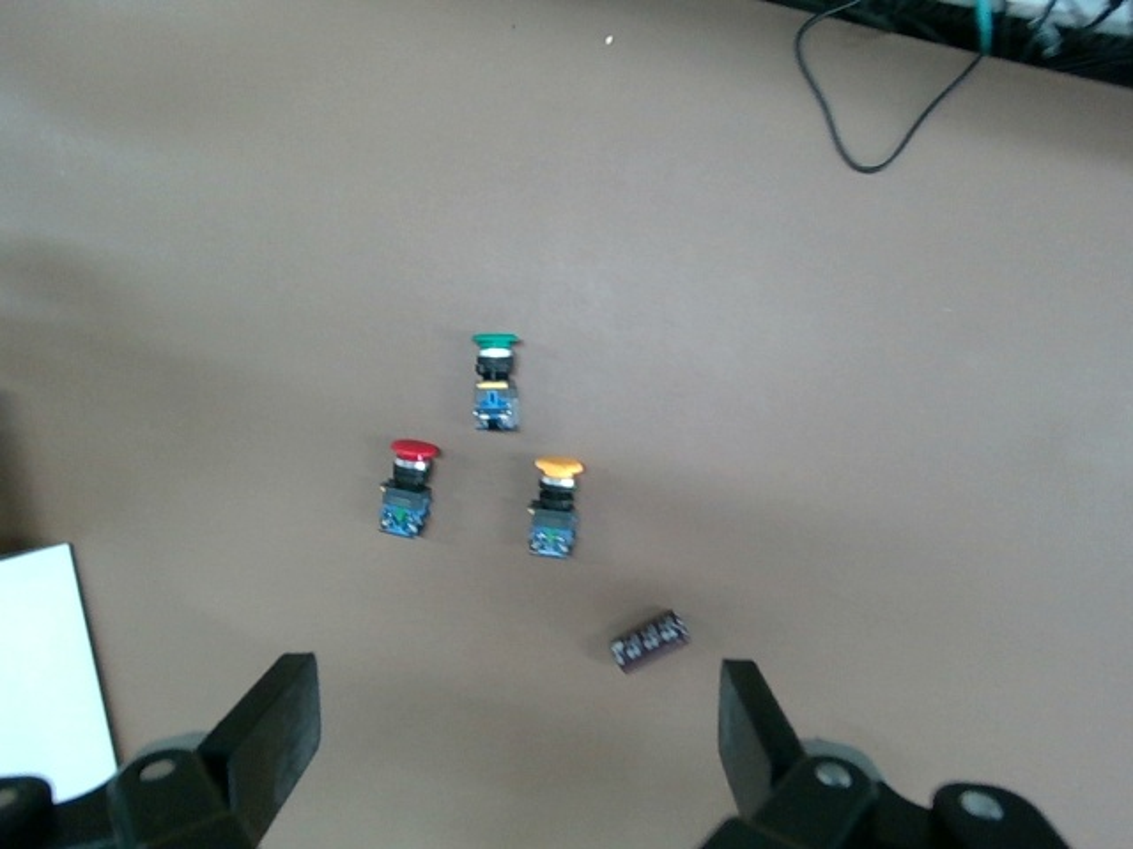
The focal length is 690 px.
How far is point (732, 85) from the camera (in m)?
0.549
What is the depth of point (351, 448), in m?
0.599
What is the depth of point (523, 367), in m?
0.581
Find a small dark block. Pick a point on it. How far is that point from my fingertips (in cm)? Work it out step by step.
Where the fingertips would meet: pixel (525, 676), depth ≈ 16.4 cm
Small dark block: pixel (652, 639), depth ≈ 57.0 cm
Forward = object depth - fingertip depth = 57.0 - 16.4 = 40.6 cm
Right of the fingertips ≈ 7.9 cm
Down from the fingertips ≈ 11.7 cm
Straight-line distance = √(forward² + right² + down²) = √(40.6² + 7.9² + 11.7²) = 43.0 cm
